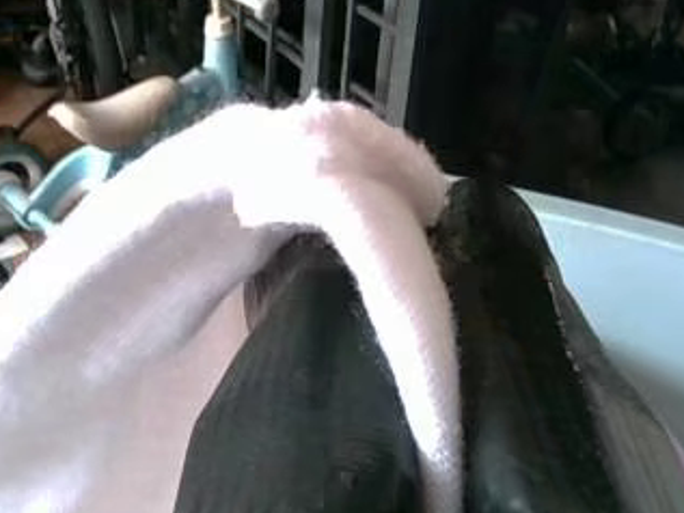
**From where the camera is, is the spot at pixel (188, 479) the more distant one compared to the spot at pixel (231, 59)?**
No.

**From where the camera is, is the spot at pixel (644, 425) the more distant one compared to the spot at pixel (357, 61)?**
No.

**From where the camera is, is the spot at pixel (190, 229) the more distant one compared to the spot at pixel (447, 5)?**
No.

